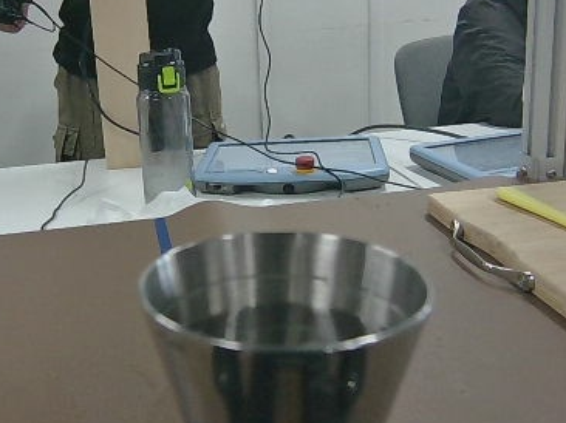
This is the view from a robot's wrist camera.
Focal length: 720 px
<question>For this image, determine the depth of pixel column 19, row 406. Tell me briefly.</question>
<answer>Roughly 0.388 metres.</answer>
<question>I'd like the distance from the camera to pixel column 531, row 156. Tell me briefly.</question>
<answer>I'd say 0.723 metres.</answer>
<question>Distance from camera: which is greater, pixel column 254, row 11 or pixel column 461, row 39? Tell me briefly.</question>
<answer>My answer is pixel column 254, row 11.</answer>
<question>Quick one: depth of pixel column 490, row 297? Tell me briefly.</question>
<answer>Somewhere near 0.500 metres.</answer>
